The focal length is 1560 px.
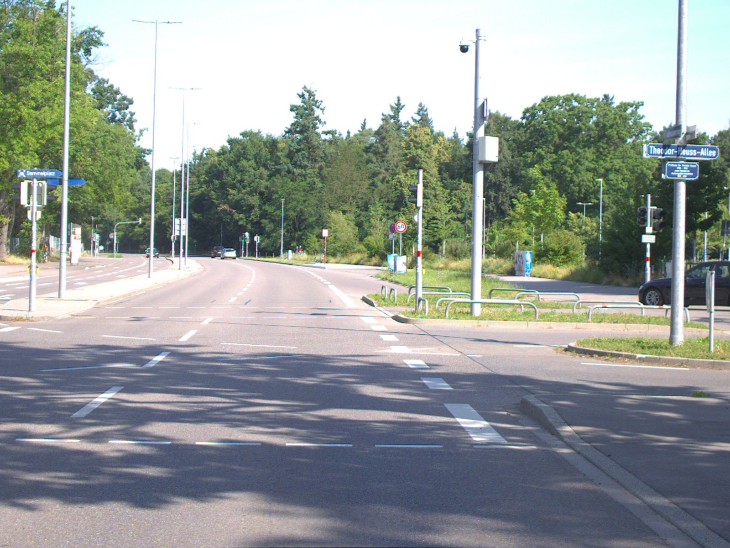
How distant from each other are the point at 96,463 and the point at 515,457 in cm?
305

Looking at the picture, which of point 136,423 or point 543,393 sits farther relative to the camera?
point 543,393

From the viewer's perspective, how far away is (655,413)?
46.1 ft

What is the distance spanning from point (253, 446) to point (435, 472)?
5.67 ft

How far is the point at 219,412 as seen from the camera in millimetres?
14354

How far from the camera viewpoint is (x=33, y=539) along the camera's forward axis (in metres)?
8.09

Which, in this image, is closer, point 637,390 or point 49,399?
point 49,399

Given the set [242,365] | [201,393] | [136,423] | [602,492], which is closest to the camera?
[602,492]

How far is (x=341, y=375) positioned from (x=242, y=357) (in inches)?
112

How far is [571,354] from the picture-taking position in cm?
2328

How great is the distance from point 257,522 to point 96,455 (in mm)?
3019

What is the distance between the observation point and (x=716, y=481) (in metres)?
10.3

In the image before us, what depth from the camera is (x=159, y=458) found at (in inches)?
443

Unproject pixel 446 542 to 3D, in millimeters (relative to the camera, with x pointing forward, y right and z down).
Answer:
(8074, 421, 1376)

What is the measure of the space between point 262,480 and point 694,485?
110 inches

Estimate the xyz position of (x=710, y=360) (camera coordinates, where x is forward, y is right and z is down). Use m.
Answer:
(21.51, 4.74, 1.17)

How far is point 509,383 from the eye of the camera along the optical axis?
17.9 metres

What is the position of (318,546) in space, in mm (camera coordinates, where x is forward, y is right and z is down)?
(7959, -236, 1378)

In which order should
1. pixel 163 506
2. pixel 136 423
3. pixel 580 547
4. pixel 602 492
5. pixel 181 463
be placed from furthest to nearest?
1. pixel 136 423
2. pixel 181 463
3. pixel 602 492
4. pixel 163 506
5. pixel 580 547

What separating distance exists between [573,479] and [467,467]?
866 mm

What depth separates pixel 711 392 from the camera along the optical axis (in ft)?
58.5

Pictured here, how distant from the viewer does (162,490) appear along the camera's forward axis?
9.83 m

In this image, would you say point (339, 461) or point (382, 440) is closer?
point (339, 461)
